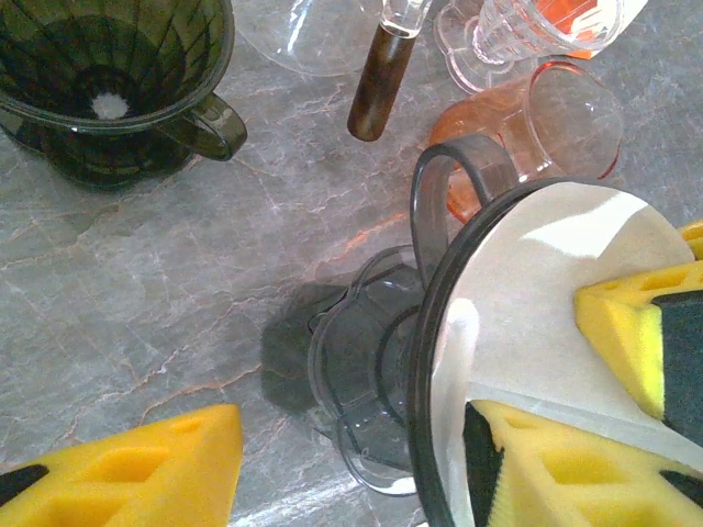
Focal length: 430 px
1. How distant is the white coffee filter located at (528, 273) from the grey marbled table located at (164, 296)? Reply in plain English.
Straight-line distance, the grey marbled table located at (164, 296) to the white coffee filter located at (528, 273): 18.1 centimeters.
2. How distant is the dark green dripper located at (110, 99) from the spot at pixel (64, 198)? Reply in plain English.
Straight-line distance, the spot at pixel (64, 198) to the dark green dripper located at (110, 99): 6.0 centimeters.
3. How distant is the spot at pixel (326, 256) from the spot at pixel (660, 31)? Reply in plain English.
Straight-line distance, the spot at pixel (660, 31) to the spot at pixel (326, 256): 47.7 centimeters.
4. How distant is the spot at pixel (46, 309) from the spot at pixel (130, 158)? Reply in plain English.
Straight-line distance, the spot at pixel (130, 158) to the spot at pixel (46, 309): 8.4 centimeters.
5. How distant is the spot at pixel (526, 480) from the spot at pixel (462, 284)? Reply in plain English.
Straight-line distance, the spot at pixel (462, 284) to the spot at pixel (526, 480): 4.2 centimeters.
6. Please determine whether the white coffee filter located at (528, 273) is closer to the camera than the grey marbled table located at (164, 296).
Yes.
